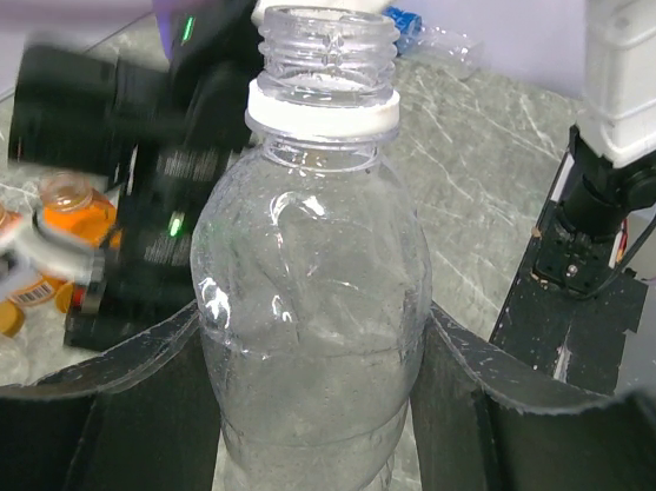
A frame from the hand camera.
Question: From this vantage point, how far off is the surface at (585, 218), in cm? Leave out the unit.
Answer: 48.4

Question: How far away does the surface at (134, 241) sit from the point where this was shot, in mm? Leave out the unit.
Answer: 266

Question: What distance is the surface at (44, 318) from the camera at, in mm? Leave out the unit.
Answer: 456

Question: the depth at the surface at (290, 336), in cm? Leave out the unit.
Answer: 9.1

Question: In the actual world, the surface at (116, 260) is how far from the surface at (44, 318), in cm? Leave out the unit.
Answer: 25.0

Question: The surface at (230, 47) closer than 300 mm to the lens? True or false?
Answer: true

